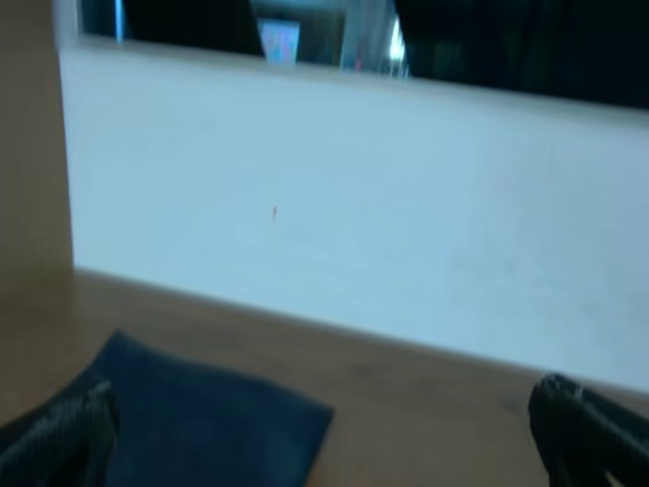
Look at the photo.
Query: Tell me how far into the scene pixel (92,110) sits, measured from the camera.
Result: Estimated at 66.7 cm.
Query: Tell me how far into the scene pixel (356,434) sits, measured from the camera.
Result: Estimated at 47.9 cm.
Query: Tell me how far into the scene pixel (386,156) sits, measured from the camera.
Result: Estimated at 60.0 cm.
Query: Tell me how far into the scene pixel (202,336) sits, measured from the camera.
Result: Estimated at 61.5 cm.
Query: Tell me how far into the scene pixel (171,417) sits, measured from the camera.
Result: Estimated at 42.6 cm.
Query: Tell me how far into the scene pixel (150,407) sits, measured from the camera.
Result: Estimated at 43.5 cm.
